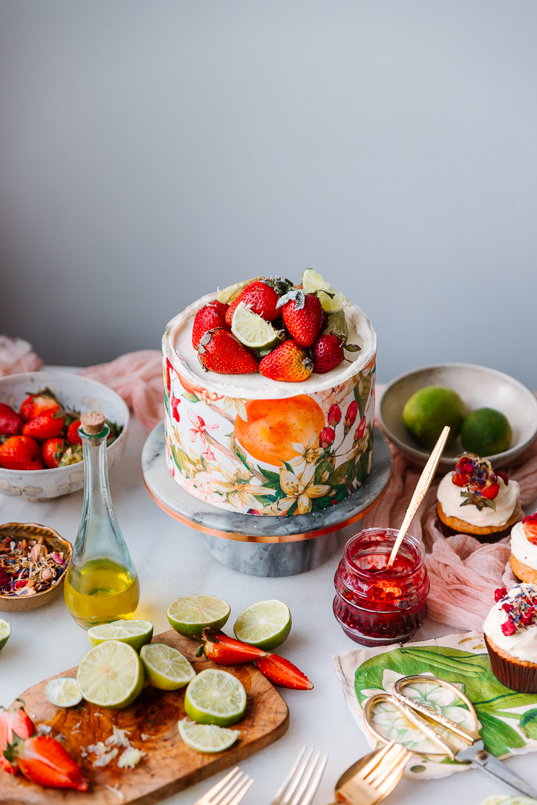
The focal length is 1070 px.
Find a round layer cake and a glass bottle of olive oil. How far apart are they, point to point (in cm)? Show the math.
Round layer cake: at (269, 427), depth ≈ 80.0 cm
Glass bottle of olive oil: at (99, 542), depth ≈ 81.1 cm
Offset in the image plane ≈ 15.5 cm
Depth offset = 81.1 − 80.0 = 1.1 cm
Straight-line distance = √(offset in the image plane² + depth offset²) = √(15.5² + 1.1²) = 15.5 cm
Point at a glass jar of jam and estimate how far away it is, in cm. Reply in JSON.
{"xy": [380, 589], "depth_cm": 80.3}
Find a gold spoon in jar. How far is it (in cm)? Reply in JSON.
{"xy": [419, 492], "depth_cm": 80.8}
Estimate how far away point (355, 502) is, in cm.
85.0
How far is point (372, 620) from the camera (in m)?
0.81
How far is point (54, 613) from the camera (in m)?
0.84
